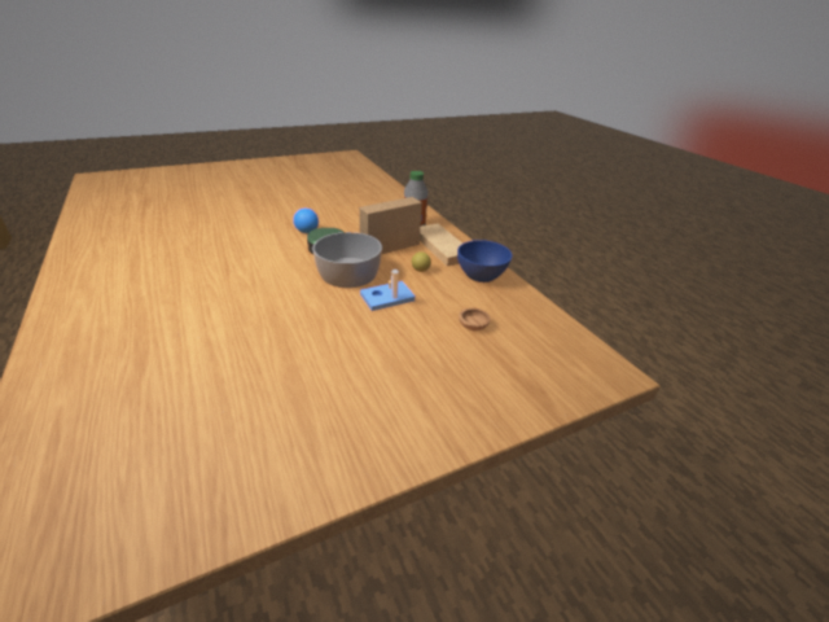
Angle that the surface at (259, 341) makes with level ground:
0 degrees
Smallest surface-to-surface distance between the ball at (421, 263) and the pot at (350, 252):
2.5 inches
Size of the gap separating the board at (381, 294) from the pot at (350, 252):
0.9 inches
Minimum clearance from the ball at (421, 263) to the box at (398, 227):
3.0 inches
